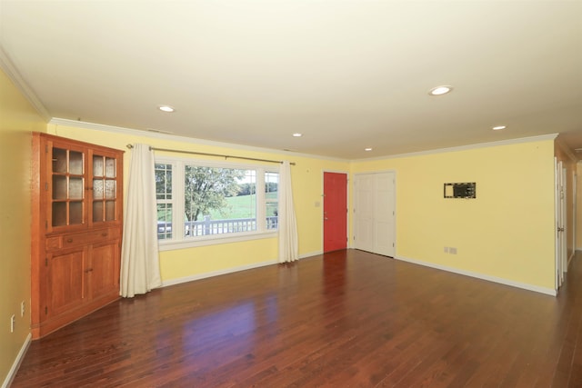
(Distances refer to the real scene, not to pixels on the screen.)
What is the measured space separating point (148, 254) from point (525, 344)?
4.69 m

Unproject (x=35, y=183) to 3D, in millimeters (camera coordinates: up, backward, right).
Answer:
(110, -2463, -2573)

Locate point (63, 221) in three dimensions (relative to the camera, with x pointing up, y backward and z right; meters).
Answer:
(-0.31, -2.77, -2.58)

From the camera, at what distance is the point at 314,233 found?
5.96 meters

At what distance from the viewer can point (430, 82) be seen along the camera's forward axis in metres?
1.98

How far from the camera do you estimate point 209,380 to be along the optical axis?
1951 millimetres

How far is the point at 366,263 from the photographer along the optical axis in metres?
5.21

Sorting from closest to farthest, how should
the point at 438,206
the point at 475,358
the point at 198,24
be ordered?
the point at 198,24
the point at 475,358
the point at 438,206

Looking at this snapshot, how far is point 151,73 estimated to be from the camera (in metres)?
1.87

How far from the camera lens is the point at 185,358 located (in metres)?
2.21

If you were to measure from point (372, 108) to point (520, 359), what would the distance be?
8.97 feet

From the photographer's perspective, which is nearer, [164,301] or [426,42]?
[426,42]

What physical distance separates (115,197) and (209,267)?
188 centimetres

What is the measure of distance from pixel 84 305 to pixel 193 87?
114 inches

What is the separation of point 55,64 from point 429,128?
3.96 metres

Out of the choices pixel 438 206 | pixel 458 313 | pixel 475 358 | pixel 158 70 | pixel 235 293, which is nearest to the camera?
pixel 158 70

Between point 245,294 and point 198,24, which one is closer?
point 198,24

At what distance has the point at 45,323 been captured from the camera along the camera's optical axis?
2518 mm

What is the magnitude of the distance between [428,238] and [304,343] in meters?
3.84

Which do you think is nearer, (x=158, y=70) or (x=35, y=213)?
(x=158, y=70)

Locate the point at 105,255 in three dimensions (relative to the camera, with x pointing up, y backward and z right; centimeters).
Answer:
(-81, -321, -245)

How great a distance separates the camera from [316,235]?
6.00 m

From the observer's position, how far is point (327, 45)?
151 cm
